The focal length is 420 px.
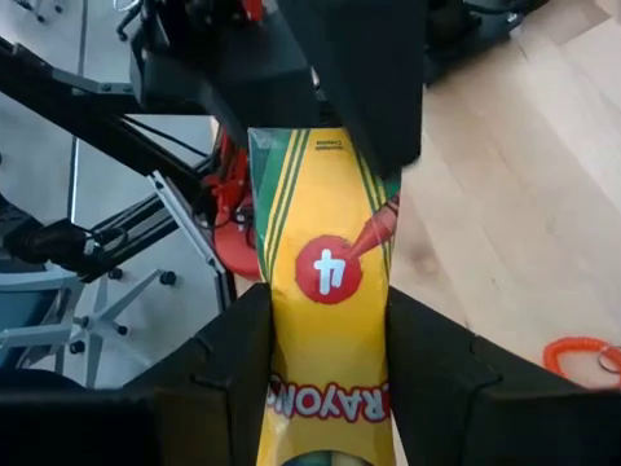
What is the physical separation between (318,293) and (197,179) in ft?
1.560

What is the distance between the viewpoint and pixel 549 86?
1.360ft

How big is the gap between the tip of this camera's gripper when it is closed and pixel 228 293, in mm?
433

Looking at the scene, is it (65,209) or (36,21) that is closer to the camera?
(65,209)

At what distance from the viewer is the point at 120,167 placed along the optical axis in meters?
2.422

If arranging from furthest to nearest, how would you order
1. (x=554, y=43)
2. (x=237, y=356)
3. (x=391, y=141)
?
1. (x=554, y=43)
2. (x=391, y=141)
3. (x=237, y=356)

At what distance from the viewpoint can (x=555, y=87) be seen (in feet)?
1.349

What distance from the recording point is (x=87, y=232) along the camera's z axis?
2.153 ft

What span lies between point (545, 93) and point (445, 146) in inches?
3.95

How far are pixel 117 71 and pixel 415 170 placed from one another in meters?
2.855

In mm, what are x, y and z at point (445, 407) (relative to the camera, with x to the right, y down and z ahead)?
(22, 28, 70)

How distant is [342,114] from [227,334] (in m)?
0.049

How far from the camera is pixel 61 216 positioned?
2547 millimetres

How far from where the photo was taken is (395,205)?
96 mm

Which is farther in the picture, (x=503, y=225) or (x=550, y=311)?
(x=503, y=225)

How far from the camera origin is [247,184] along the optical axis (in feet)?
1.576

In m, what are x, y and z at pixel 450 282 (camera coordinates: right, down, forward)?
(0.128, 0.046, 0.393)

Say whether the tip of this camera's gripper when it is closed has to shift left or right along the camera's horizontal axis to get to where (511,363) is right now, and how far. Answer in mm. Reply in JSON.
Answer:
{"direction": "right", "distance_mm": 28}

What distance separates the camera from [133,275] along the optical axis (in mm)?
1963

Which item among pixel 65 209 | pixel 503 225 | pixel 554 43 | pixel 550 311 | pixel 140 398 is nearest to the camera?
pixel 140 398

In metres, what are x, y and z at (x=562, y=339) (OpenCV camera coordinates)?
(0.193, 0.082, 0.333)

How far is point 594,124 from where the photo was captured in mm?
381

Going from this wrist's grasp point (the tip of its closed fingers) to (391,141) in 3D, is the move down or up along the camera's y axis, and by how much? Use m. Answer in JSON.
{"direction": "up", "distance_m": 0.037}

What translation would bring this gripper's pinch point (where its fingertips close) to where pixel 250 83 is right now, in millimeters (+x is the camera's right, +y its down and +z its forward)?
(-22, -62, 12)

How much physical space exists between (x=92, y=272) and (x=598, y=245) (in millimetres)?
667

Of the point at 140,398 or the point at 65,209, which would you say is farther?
the point at 65,209

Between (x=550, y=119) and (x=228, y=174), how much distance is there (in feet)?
1.045
